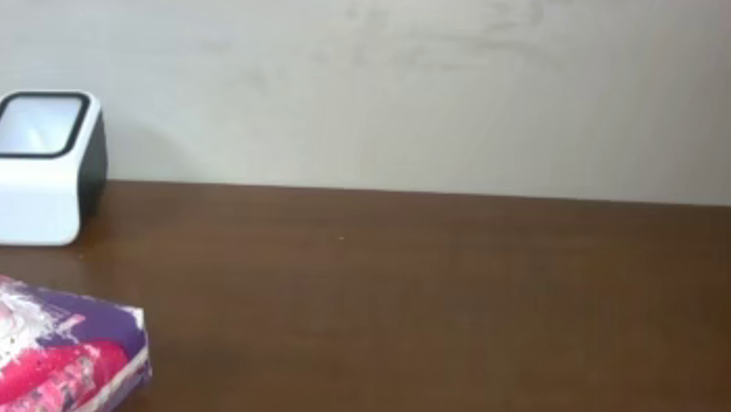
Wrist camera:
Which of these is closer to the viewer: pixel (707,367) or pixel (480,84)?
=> pixel (707,367)
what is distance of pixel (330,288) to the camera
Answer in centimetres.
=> 47.2
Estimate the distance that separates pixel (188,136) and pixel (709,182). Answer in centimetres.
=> 46.8
